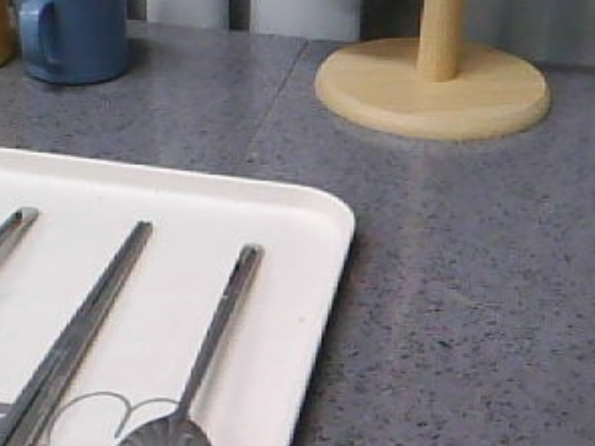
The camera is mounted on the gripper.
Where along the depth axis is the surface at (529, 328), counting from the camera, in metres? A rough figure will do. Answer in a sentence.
In this image, the depth of the surface at (529, 328) is roughly 0.41 metres.

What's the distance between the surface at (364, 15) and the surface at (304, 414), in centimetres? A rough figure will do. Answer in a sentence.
The distance separating the surface at (364, 15) and the surface at (304, 414) is roughly 44 centimetres.

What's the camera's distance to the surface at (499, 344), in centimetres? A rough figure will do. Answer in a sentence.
The camera is separated from the surface at (499, 344) by 40 centimetres.

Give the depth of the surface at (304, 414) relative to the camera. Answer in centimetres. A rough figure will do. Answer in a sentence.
Along the camera's viewing axis, the surface at (304, 414) is 36 centimetres out.

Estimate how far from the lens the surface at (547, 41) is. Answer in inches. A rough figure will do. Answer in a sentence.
In camera coordinates, the surface at (547, 41) has a depth of 28 inches.

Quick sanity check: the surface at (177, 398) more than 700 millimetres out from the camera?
no

